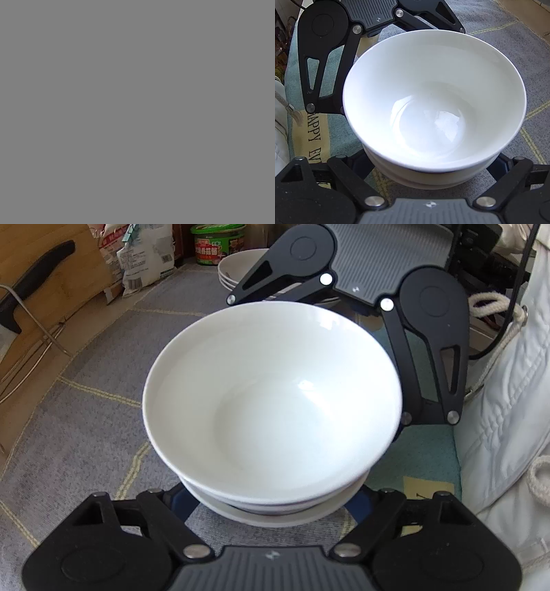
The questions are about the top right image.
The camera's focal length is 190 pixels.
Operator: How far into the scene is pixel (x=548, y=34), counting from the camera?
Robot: Approximately 25 centimetres.
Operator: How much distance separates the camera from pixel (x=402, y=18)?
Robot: Its depth is about 14 centimetres.
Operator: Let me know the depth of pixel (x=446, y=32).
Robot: 13 centimetres.
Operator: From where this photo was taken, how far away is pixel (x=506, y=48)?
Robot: Approximately 24 centimetres.
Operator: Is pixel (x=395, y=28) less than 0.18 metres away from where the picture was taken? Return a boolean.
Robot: False
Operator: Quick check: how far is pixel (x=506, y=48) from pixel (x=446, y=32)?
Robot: 17 centimetres
